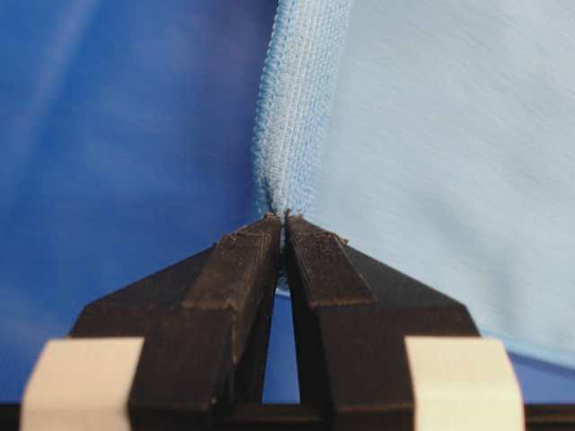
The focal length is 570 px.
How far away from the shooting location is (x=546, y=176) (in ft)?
0.639

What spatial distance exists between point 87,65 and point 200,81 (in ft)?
0.133

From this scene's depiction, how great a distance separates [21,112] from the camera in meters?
0.197

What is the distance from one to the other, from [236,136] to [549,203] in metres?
0.108

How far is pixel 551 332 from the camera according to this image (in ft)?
0.613

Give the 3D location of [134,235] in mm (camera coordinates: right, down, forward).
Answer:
(-46, 8, 184)

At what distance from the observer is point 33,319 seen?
0.179m

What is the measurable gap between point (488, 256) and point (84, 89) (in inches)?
5.91

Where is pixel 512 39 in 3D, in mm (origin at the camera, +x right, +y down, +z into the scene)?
(83, -61, 200)

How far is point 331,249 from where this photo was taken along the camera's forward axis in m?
0.116

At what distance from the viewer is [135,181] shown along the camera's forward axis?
18.8 cm

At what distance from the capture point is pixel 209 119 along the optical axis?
0.193 m

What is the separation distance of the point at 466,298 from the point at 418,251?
0.074ft

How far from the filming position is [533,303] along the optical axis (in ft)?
0.617

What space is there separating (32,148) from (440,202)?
0.459 feet

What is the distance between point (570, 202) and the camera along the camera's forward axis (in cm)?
19.3

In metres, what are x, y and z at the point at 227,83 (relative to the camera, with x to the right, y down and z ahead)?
(-0.017, -0.044, 0.196)
